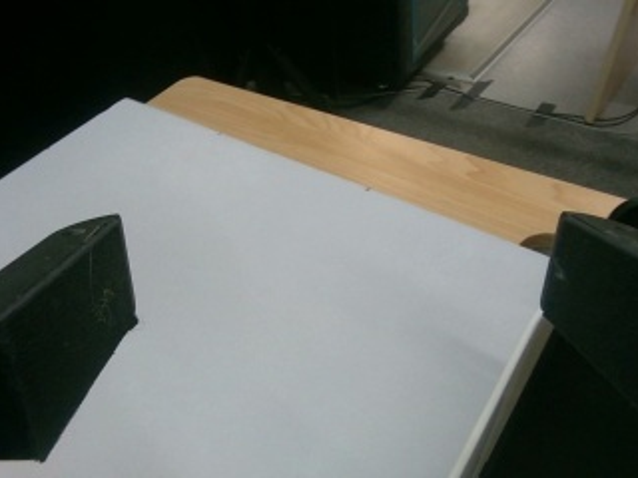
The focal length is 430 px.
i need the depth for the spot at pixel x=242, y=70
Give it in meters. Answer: 1.493 m, roughly.
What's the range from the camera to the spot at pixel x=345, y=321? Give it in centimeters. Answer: Its depth is about 30.2 cm.
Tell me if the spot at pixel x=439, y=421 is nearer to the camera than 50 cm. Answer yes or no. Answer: yes
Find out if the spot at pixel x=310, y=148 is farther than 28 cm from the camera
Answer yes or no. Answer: yes
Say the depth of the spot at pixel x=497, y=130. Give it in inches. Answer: The spot at pixel x=497, y=130 sits about 56.5 in away.
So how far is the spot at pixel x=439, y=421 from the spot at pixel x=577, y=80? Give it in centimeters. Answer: Just about 167.4 cm.
